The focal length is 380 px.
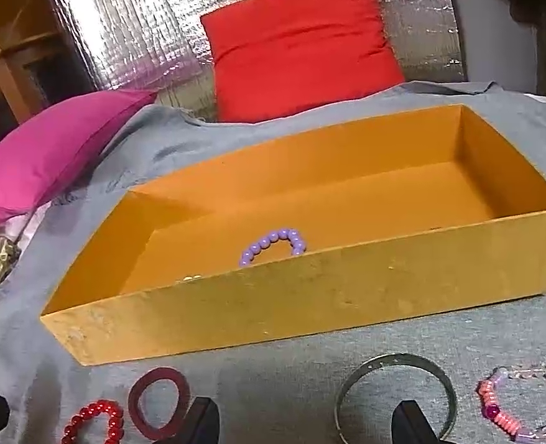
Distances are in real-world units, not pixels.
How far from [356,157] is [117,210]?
0.251 meters

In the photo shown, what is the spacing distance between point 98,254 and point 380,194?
0.888 feet

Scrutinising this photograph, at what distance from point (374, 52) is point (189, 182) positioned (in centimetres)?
53.9

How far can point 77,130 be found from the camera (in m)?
0.593

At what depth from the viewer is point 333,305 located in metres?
0.210

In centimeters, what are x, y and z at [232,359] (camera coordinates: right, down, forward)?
(-2.7, 8.7, 23.2)

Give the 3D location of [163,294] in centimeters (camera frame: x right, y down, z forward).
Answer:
(-6.6, 4.1, 21.9)

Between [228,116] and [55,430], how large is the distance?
0.694 meters

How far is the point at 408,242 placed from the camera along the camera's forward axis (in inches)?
7.12

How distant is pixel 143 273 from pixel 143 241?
5.9 centimetres

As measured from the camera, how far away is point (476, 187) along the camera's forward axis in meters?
0.301

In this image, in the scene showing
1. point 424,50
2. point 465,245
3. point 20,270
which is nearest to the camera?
point 465,245

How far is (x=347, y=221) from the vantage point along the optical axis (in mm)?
317

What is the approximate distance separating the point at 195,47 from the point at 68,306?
853 millimetres

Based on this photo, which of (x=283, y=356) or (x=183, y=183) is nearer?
(x=283, y=356)

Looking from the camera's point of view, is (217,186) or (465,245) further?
(217,186)

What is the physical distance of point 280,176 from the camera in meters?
0.387

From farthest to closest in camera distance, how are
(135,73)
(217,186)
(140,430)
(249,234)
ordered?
(135,73) → (217,186) → (249,234) → (140,430)

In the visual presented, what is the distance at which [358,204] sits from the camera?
33.4 centimetres

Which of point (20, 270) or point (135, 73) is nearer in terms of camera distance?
point (20, 270)

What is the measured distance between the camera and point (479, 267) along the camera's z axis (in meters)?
0.183

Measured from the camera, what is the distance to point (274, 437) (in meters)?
0.176

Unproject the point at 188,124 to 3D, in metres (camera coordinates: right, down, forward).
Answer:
(-0.162, -0.193, 0.713)
